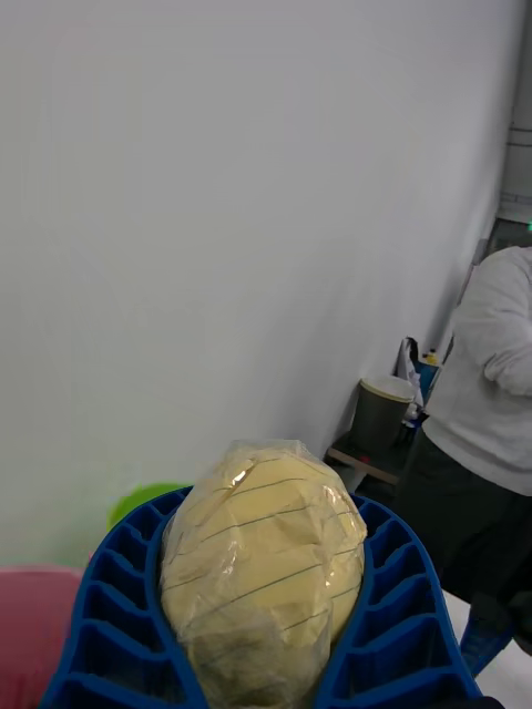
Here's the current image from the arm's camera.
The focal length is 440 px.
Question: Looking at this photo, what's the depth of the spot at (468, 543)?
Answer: The spot at (468, 543) sits about 109.4 centimeters away.

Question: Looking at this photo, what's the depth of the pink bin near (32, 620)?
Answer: The pink bin near (32, 620) sits about 33.7 centimeters away.

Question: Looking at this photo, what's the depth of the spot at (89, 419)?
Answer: The spot at (89, 419) sits about 48.9 centimeters away.

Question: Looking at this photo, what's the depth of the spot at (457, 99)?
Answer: The spot at (457, 99) sits about 153.9 centimeters away.

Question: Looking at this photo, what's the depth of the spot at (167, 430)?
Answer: The spot at (167, 430) sits about 63.3 centimeters away.

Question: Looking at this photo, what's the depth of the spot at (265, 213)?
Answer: The spot at (265, 213) sits about 67.6 centimeters away.

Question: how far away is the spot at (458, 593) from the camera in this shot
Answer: Depth: 113.8 centimeters.

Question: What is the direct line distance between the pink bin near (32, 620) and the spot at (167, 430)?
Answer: ~31.6 centimeters

